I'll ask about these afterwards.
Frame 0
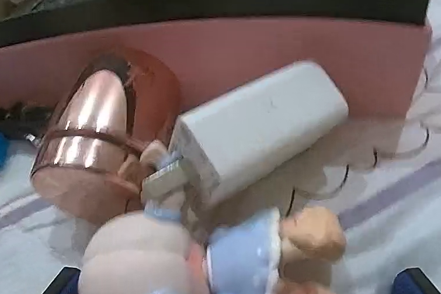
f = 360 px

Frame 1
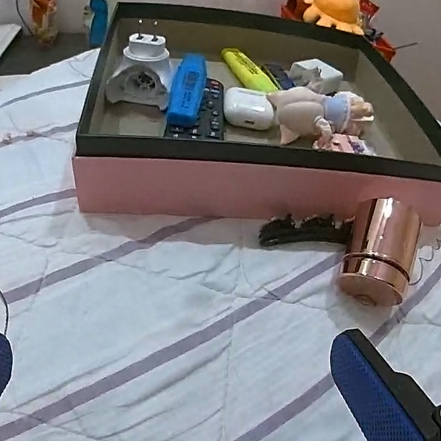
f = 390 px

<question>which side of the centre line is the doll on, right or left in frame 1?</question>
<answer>right</answer>
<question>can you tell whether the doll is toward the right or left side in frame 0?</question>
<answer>left</answer>
